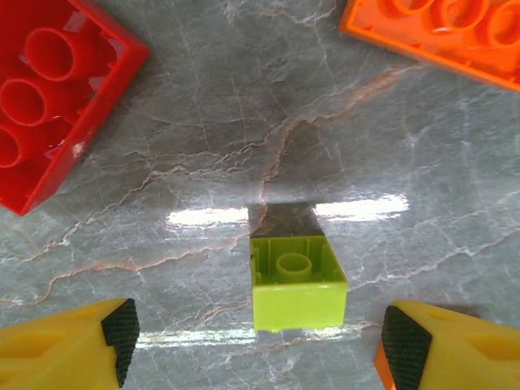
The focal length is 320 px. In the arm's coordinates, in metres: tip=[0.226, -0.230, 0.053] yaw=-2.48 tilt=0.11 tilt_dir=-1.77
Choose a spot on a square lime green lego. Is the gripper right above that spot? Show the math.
Square lime green lego: pixel (298, 279)
Going straight down, the gripper lands at: (256, 285)
Offset right in the image ≈ 0.014 m
Offset up in the image ≈ 0.000 m
Image right, in the arm's axes = (cos(yaw), sin(yaw)) = (cos(-2.48), sin(-2.48)) = (-0.789, -0.614)
Image up, in the arm's axes = (-sin(yaw), cos(yaw)) = (0.614, -0.789)
Move = offset right × image right + offset up × image up = 0.014 × (-0.789, -0.614) + 0.000 × (0.614, -0.789) = (-0.011, -0.009) m
New position = tip + move = (0.226, -0.230) + (-0.011, -0.009) = (0.215, -0.239) m
Length of the move = √((-0.011)² + (-0.009)²) = 0.014 m
Lined up (within 0.02 m)? 0.014 < 0.02, so yes
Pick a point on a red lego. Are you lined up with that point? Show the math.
Red lego: pixel (69, 61)
Going straight down, the gripper lands at: (256, 285)
Offset right in the image ≈ -0.049 m
Offset up in the image ≈ 0.070 m
Image right, in the arm's axes = (cos(yaw), sin(yaw)) = (cos(-2.48), sin(-2.48)) = (-0.789, -0.614)
Image up, in the arm's axes = (-sin(yaw), cos(yaw)) = (0.614, -0.789)
Move = offset right × image right + offset up × image up = -0.049 × (-0.789, -0.614) + 0.070 × (0.614, -0.789) = (0.082, -0.025) m
New position = tip + move = (0.226, -0.230) + (0.082, -0.025) = (0.308, -0.255) m
Length of the move = √(0.082² + (-0.025)²) = 0.086 m
Lined up (within 0.02 m)? 0.086 ≥ 0.02, so no
